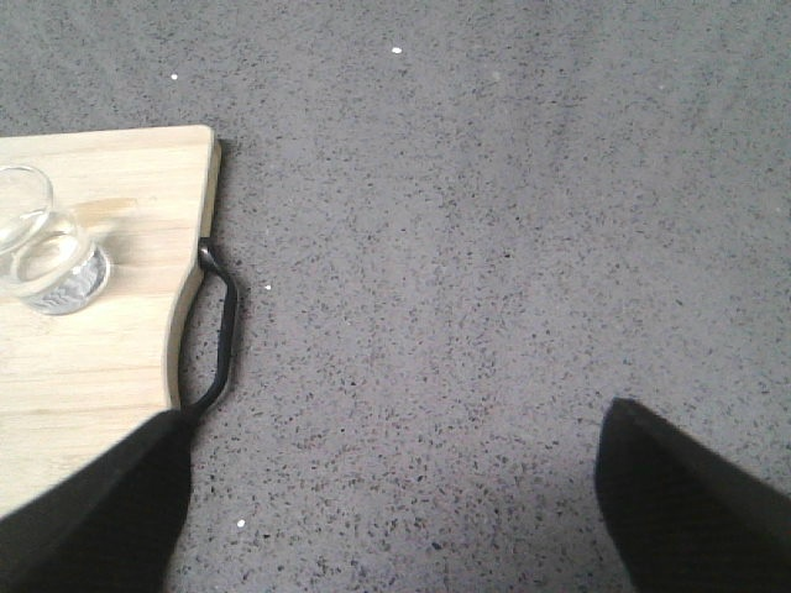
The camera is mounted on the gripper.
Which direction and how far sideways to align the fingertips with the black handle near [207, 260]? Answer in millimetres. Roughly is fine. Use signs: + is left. 100
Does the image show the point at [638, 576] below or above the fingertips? below
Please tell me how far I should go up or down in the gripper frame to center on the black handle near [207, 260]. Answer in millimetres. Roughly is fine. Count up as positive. -30
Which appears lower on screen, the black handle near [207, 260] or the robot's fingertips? the robot's fingertips
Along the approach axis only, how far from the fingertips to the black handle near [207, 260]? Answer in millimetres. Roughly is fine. 208
